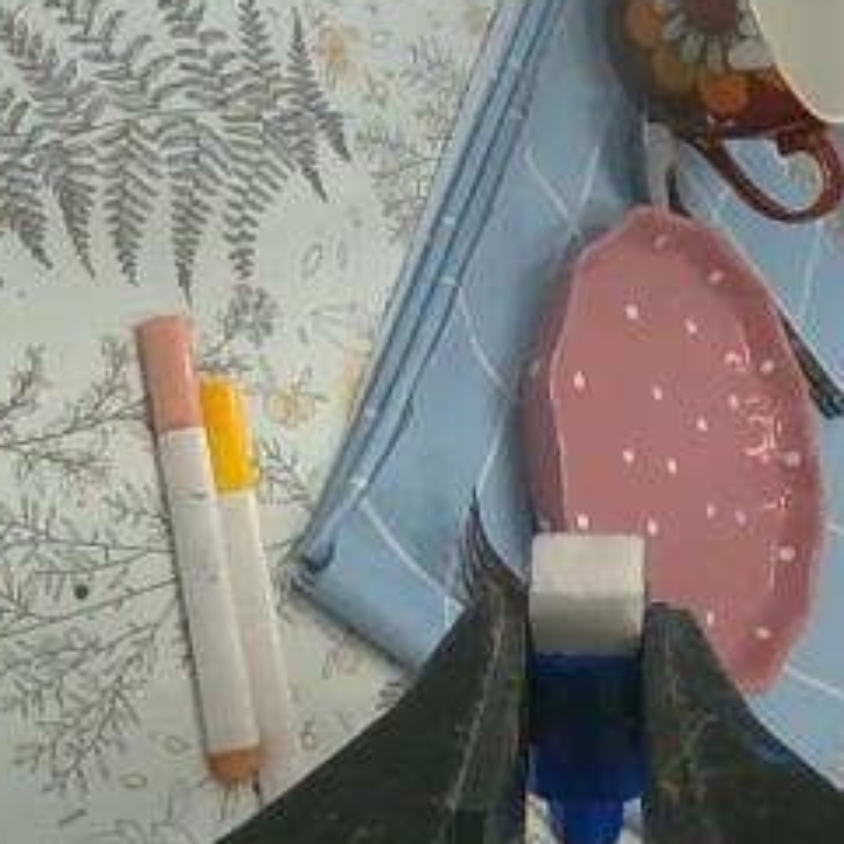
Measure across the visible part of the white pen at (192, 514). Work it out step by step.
Physical span ≈ 12.3 cm
Opposite edges: (160, 321), (237, 780)
Span in the image = √((237 − 160)² + (780 − 321)²) = 465 px
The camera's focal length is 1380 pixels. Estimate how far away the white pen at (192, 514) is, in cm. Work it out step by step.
Distance from the camera = focal length × physical span ÷ span in the image = 1380 × 12.3 ÷ 465 = 36.5 cm
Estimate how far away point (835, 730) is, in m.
0.619
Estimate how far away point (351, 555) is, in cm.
40.1
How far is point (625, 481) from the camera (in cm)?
52.0
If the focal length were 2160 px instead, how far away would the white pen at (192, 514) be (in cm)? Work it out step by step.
Distance from the camera = focal length × physical span ÷ span in the image = 2160 × 12.3 ÷ 465 = 57.1 cm
